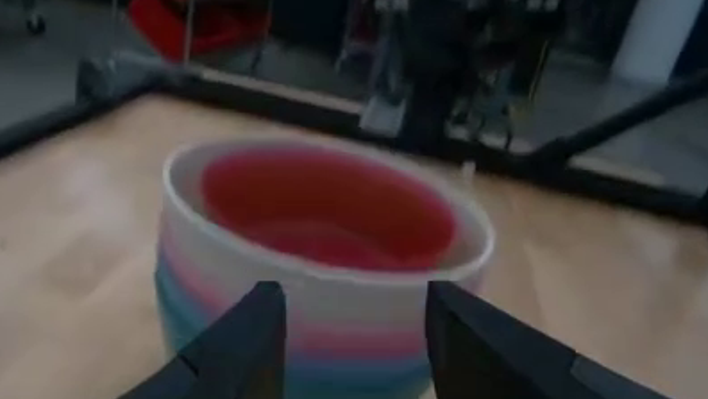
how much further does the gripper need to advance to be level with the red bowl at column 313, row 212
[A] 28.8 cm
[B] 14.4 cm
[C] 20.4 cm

C

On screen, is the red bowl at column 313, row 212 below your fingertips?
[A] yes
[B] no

B

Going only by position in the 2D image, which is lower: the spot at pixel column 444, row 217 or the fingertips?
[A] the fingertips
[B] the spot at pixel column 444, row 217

A

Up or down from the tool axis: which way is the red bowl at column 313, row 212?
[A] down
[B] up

A

